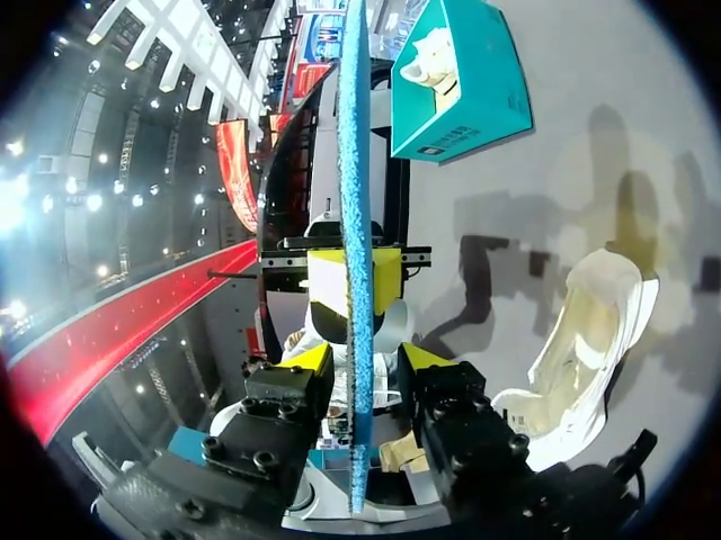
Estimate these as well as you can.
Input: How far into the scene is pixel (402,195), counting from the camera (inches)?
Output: In this image, the depth of pixel (402,195) is roughly 102.2 inches.
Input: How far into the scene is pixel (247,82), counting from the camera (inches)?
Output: In this image, the depth of pixel (247,82) is roughly 198.5 inches.
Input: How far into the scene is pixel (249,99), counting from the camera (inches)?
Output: In this image, the depth of pixel (249,99) is roughly 205.8 inches.
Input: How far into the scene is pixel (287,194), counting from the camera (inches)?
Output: In this image, the depth of pixel (287,194) is roughly 101.0 inches.
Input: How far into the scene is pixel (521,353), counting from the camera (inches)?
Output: In this image, the depth of pixel (521,353) is roughly 12.0 inches.
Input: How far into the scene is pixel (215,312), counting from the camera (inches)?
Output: In this image, the depth of pixel (215,312) is roughly 213.7 inches.
